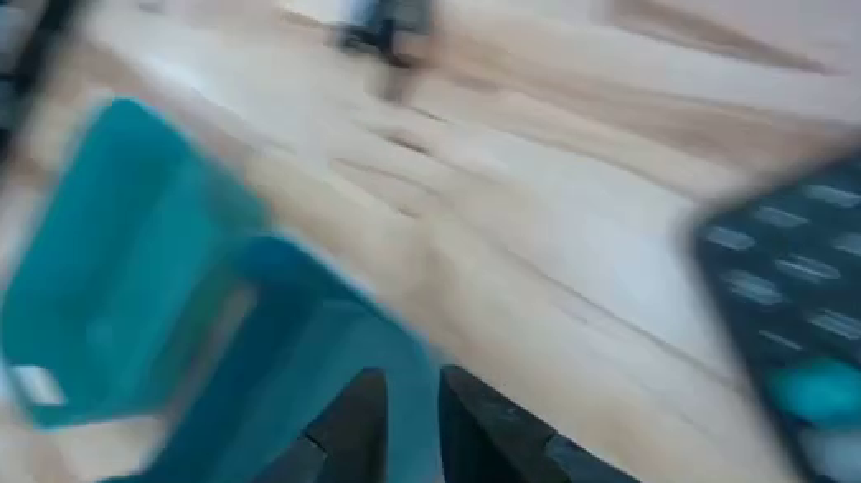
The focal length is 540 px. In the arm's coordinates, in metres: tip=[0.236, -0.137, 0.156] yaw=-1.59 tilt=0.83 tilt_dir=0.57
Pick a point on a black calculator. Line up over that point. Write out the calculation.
Black calculator: pixel (787, 246)
Where the gripper would land: (562, 432)
Offset right in the picture ≈ 0.091 m
Offset up in the picture ≈ 0.063 m
Picture right, in the arm's axes = (cos(yaw), sin(yaw)) = (cos(-1.59), sin(-1.59)) = (-0.019, -1.000)
Picture up, in the arm's axes = (-sin(yaw), cos(yaw)) = (1.000, -0.019)
Move = offset right · picture right + offset up · picture up = 0.091 · (-0.019, -1.000) + 0.063 · (1.000, -0.019) = (0.061, -0.092) m
Target = tip + move = (0.236, -0.137) + (0.061, -0.092) = (0.297, -0.229) m
Length of the move = √(0.061² + (-0.092)²) = 0.110 m
Already lined up (within 0.02 m)? 0.110 ≥ 0.02, so no
